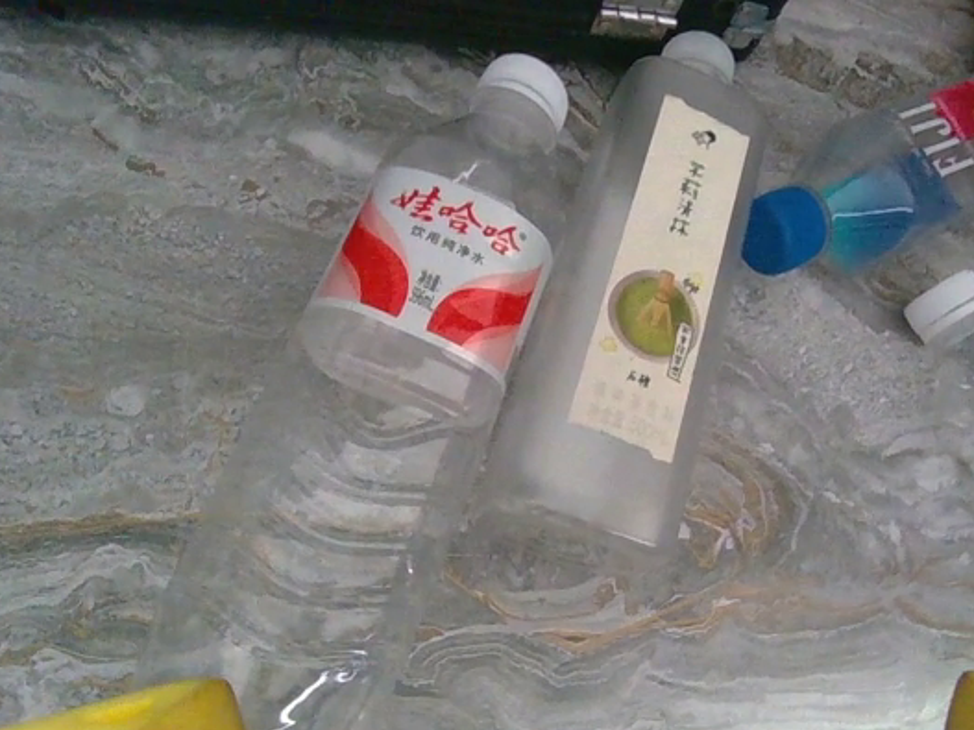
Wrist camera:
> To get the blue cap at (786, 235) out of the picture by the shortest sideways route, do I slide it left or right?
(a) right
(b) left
a
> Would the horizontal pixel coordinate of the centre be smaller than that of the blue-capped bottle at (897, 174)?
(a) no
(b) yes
b
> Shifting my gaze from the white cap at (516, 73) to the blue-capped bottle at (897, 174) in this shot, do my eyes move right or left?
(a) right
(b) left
a
